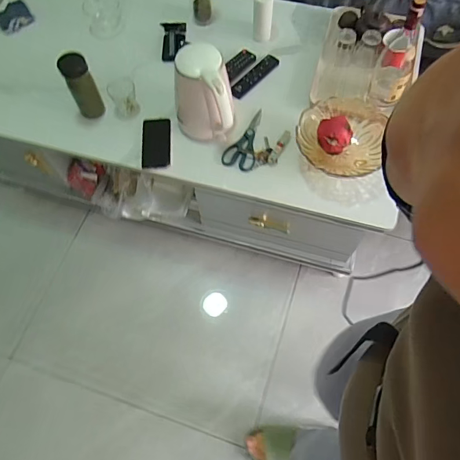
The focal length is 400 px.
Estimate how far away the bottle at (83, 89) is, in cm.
102.6
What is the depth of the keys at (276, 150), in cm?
103.7
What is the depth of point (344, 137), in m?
0.93
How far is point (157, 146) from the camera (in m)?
1.04
